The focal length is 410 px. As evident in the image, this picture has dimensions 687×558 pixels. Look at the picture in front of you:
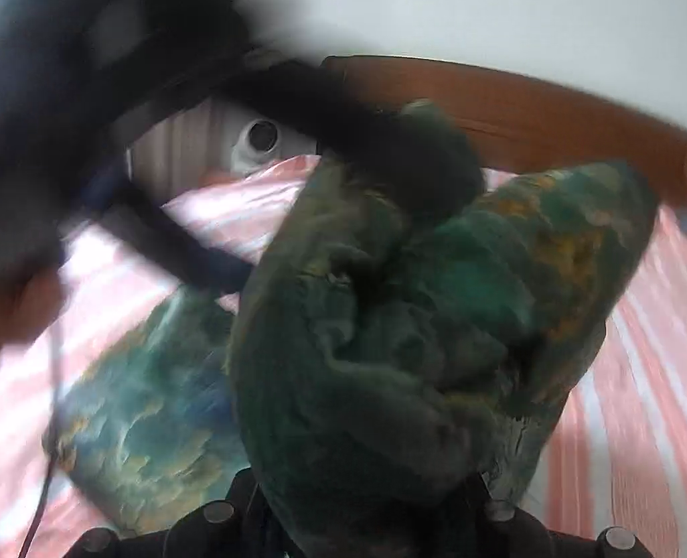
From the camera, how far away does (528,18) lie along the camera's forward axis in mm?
1350

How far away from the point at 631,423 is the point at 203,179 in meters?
2.147

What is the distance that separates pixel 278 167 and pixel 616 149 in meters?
1.382

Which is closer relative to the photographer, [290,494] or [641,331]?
[290,494]

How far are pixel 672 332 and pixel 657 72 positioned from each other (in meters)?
1.252

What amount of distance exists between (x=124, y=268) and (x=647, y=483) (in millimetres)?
839

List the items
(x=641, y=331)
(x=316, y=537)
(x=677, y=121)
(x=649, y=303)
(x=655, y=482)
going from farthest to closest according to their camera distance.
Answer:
1. (x=677, y=121)
2. (x=649, y=303)
3. (x=641, y=331)
4. (x=655, y=482)
5. (x=316, y=537)

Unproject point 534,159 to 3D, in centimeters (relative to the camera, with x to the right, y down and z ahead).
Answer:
(72.2, -47.6, 142.6)

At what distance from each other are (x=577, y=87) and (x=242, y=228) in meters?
1.420

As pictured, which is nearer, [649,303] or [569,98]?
[649,303]

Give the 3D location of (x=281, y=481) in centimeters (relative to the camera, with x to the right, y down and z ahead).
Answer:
(-1.3, 4.1, 7.7)

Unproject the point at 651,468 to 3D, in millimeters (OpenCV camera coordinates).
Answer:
(352, 204, 336)

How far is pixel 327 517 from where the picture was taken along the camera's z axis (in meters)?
0.077

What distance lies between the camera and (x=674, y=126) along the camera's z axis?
1158 mm

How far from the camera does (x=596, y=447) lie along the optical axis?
0.374 meters

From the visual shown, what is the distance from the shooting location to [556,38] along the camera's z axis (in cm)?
132.9

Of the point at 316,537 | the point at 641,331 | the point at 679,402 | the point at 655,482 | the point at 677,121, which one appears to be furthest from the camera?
the point at 677,121

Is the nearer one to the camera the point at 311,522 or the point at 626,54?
the point at 311,522

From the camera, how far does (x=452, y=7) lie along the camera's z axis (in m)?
1.465

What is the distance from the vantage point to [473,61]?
4.934ft

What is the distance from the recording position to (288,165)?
5.743 feet

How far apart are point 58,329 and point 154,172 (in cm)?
158.4

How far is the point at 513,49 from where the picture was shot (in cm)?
141.7
